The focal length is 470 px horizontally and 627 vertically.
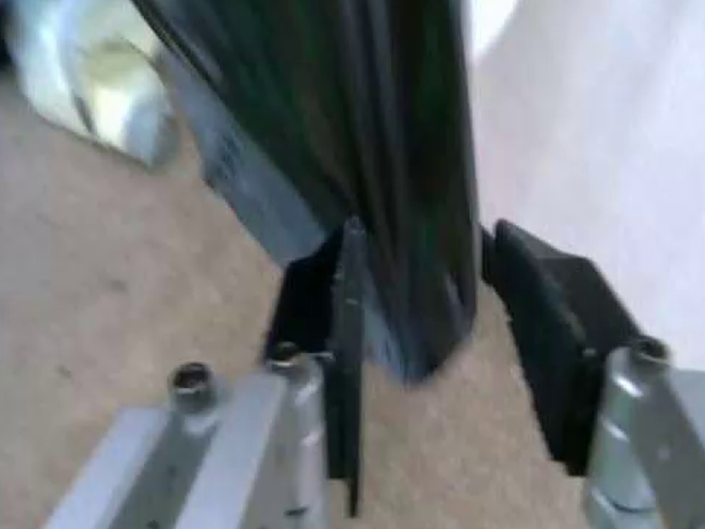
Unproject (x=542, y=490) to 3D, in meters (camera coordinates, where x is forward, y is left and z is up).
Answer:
(0.490, -0.200, -0.178)

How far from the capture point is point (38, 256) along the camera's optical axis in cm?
50.5

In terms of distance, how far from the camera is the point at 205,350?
1.614 ft

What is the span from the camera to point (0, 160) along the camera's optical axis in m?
0.550

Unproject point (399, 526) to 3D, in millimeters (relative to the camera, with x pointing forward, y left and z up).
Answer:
(449, -44, -186)

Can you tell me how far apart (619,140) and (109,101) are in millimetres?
552

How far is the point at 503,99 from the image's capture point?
0.479m

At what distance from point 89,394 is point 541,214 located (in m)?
0.476

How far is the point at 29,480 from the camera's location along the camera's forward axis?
1.338ft

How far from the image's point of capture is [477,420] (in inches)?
20.21

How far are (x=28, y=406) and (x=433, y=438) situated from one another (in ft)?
1.261

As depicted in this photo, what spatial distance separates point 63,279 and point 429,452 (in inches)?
15.86

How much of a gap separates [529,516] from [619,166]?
0.903 feet

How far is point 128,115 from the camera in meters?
0.558

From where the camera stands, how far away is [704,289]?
431 millimetres

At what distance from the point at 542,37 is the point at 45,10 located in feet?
1.791

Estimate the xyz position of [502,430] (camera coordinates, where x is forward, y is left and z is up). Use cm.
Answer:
(51.4, -16.4, -13.7)

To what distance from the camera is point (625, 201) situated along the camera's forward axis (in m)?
0.444
